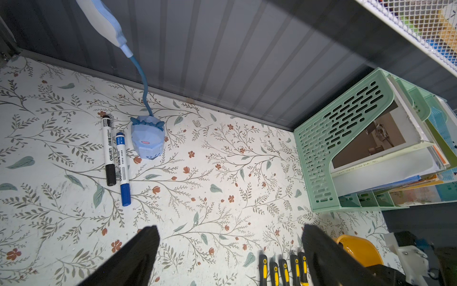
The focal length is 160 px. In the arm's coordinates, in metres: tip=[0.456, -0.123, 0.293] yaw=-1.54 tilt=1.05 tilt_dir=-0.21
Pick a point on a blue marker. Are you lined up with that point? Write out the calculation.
Blue marker: pixel (119, 136)
Going straight down, the gripper lands at: (176, 240)
Error right in the picture ~ -0.143 m
Error up in the picture ~ 0.175 m
Picture right, in the arm's axes = (cos(yaw), sin(yaw)) = (cos(-1.54), sin(-1.54)) = (0.031, -1.000)
Picture up, in the arm's axes = (-sin(yaw), cos(yaw)) = (1.000, 0.031)
Move = error right * picture right + error up * picture up = -0.143 * (0.031, -1.000) + 0.175 * (1.000, 0.031) = (0.171, 0.148) m
Target = tip + move = (0.456, -0.123) + (0.171, 0.148) = (0.627, 0.025) m
Distance to move = sqrt(0.171**2 + 0.148**2) = 0.226 m
Lined up (within 0.02 m)? 0.226 >= 0.02, so no
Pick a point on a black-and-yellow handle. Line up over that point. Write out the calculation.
Black-and-yellow handle: pixel (302, 264)
Going straight down, the gripper lands at: (176, 240)
Error right in the picture ~ 0.294 m
Error up in the picture ~ -0.047 m
Picture right, in the arm's axes = (cos(yaw), sin(yaw)) = (cos(-1.54), sin(-1.54)) = (0.031, -1.000)
Picture up, in the arm's axes = (-sin(yaw), cos(yaw)) = (1.000, 0.031)
Move = error right * picture right + error up * picture up = 0.294 * (0.031, -1.000) + (-0.047) * (1.000, 0.031) = (-0.038, -0.295) m
Target = tip + move = (0.456, -0.123) + (-0.038, -0.295) = (0.418, -0.418) m
Distance to move = sqrt((-0.038)**2 + (-0.295)**2) = 0.297 m
Lined up to begin with (within 0.02 m)? 0.297 >= 0.02, so no
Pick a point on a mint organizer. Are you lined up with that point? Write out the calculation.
Mint organizer: pixel (330, 129)
Going straight down, the gripper lands at: (176, 240)
Error right in the picture ~ 0.356 m
Error up in the picture ~ 0.243 m
Picture right, in the arm's axes = (cos(yaw), sin(yaw)) = (cos(-1.54), sin(-1.54)) = (0.031, -1.000)
Picture up, in the arm's axes = (-sin(yaw), cos(yaw)) = (1.000, 0.031)
Move = error right * picture right + error up * picture up = 0.356 * (0.031, -1.000) + 0.243 * (1.000, 0.031) = (0.254, -0.348) m
Target = tip + move = (0.456, -0.123) + (0.254, -0.348) = (0.710, -0.471) m
Distance to move = sqrt(0.254**2 + (-0.348)**2) = 0.431 m
Lined up (within 0.02 m)? 0.431 >= 0.02, so no
